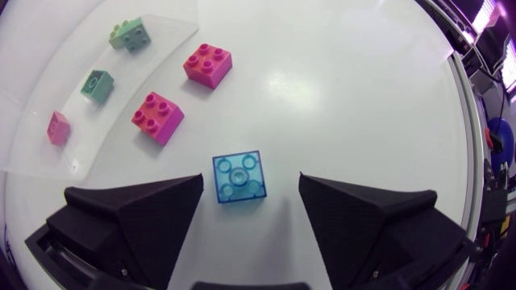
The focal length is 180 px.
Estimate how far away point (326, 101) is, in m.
0.15
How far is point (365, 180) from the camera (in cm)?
12.8
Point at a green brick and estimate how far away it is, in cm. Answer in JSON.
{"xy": [135, 37], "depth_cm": 16.2}
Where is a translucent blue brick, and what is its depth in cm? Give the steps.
Pixel: (237, 167)
Edge pixels: (215, 180), (262, 173)
Size in the image = sqrt((262 - 215)**2 + (180 - 173)**2) = 48 px
Physical size ~ 3.1 cm
Distance = focal length * physical size / size in the image = 180 * 3.1 / 48 = 11.6 cm
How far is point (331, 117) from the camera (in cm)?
14.9
